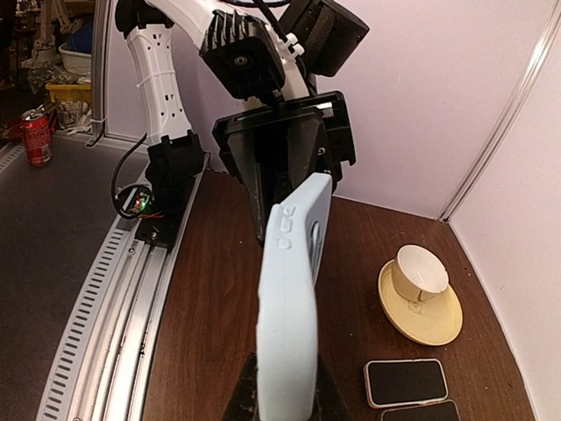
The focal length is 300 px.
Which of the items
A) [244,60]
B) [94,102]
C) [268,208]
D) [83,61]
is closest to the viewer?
[244,60]

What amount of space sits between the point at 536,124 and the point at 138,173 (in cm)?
96.1

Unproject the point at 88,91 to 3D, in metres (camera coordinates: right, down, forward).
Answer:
(-0.534, -0.316, 0.643)

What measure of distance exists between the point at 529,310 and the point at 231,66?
73.6 centimetres

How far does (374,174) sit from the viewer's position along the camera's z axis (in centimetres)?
75.2

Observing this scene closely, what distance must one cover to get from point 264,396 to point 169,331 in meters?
0.363

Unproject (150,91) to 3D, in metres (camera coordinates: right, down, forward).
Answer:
(-0.204, -0.177, 0.397)

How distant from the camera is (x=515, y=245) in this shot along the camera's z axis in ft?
1.868

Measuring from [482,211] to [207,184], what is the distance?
0.722 meters

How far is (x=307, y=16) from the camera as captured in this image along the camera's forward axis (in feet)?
0.697

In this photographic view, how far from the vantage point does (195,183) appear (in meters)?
0.606

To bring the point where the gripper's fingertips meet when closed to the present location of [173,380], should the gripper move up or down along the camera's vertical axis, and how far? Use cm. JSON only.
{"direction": "down", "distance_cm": 15.8}

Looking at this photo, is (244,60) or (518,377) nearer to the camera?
(244,60)

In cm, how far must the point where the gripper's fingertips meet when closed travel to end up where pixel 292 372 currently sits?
4.8

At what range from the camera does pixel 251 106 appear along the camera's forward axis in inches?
8.61

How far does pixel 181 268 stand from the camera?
0.442 metres

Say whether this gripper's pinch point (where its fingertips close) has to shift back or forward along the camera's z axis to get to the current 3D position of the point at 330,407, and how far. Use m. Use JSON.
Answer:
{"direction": "back", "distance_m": 0.033}

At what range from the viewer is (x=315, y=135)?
0.181 m

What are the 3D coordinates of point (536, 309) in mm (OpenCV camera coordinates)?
(556, 223, 467)

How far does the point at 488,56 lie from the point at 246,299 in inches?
30.17

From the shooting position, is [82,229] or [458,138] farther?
[458,138]

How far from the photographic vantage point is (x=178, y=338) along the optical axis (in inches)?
13.92

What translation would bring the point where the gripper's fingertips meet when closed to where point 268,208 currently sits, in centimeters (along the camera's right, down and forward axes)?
(-1.1, -5.4, 8.4)

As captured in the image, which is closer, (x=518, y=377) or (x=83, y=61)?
(x=518, y=377)

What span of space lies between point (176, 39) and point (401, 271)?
627mm

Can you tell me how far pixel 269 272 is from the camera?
63mm

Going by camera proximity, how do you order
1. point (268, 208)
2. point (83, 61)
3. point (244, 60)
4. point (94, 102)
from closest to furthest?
point (244, 60) < point (268, 208) < point (94, 102) < point (83, 61)
